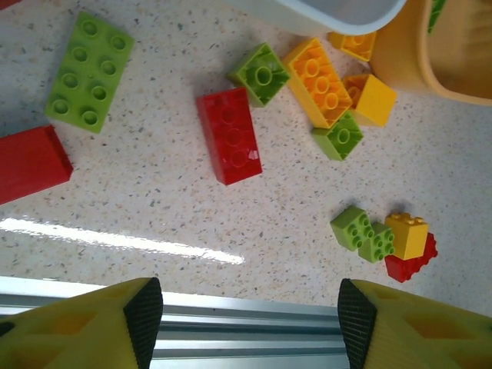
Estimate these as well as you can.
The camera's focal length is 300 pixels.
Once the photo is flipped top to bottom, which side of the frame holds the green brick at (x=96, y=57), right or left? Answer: Left.
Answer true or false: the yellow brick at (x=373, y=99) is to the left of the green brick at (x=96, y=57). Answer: False.
